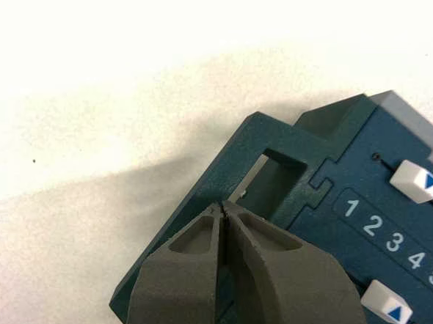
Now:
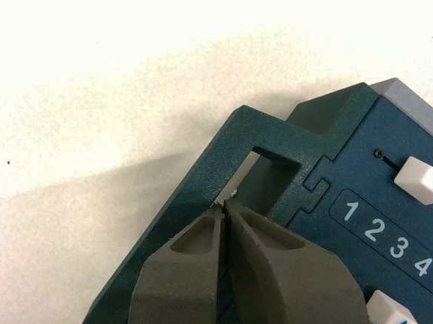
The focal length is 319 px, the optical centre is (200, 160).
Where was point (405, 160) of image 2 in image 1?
[400, 163]
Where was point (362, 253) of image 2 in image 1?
[362, 246]
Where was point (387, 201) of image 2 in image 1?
[384, 199]
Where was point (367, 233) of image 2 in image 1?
[366, 228]
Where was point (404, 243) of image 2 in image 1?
[399, 238]
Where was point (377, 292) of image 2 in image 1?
[375, 282]
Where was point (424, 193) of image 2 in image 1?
[417, 193]
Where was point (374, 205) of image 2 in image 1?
[372, 203]
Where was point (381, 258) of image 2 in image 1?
[378, 251]
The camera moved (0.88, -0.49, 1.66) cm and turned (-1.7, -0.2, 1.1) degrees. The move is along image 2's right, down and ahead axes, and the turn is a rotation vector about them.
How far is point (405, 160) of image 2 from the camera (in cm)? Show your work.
Match in image 1: (400, 163)
Lens distortion: small
Corrected for the turn = (400, 163) rotated by (1.7, 0.2, -1.1) degrees = (402, 150)
Shift in y = 150 - 160 = -10 px
Pixels from centre = 150 - 160 = -10 px
Depth = (focal length * move down - pixels from centre * move ahead) / shift = (319 * (-0.49) - (-10) * 1.66) / (-10) = (-156.31 - (-16.6)) / (-10) = -139.71 / (-10) = 14.0 cm
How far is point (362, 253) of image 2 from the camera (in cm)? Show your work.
Match in image 1: (362, 246)
Lens distortion: small
Corrected for the turn = (362, 246) rotated by (1.7, 0.2, -1.1) degrees = (364, 233)
Shift in y = 233 - 253 = -20 px
Pixels from centre = 233 - 160 = 73 px
Depth = (focal length * move down - pixels from centre * move ahead) / shift = (319 * (-0.49) - 73 * 1.66) / (-20) = (-156.31 - 121.18) / (-20) = -277.49 / (-20) = 13.9 cm
